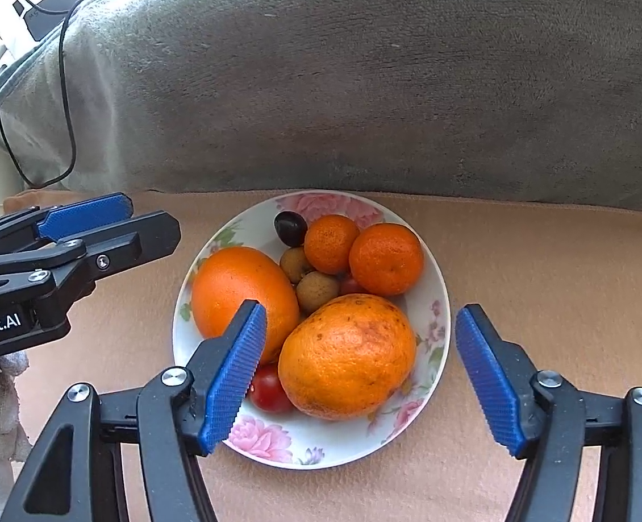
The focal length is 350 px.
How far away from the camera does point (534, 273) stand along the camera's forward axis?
0.646 feet

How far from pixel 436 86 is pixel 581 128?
0.266ft

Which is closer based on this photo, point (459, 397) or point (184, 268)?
point (459, 397)

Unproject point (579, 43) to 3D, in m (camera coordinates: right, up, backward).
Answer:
(0.103, 0.085, -0.091)

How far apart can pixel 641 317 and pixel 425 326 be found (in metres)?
0.157

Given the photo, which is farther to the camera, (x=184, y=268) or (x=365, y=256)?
(x=184, y=268)

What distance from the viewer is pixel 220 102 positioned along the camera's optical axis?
0.571 feet

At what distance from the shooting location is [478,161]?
183mm

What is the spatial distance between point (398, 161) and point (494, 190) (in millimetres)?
69

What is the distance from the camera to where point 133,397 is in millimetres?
74

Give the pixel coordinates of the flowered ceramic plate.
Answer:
[300, 451]

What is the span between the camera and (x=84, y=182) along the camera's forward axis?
345 mm

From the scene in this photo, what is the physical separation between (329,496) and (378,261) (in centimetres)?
15.0

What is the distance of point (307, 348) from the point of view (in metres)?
0.156

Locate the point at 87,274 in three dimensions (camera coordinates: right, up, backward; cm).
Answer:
(-8.4, -0.8, -10.6)

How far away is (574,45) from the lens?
9.3cm

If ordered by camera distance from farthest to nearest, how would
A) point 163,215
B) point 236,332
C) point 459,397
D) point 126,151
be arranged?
point 126,151, point 459,397, point 163,215, point 236,332

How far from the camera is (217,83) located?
0.162 m
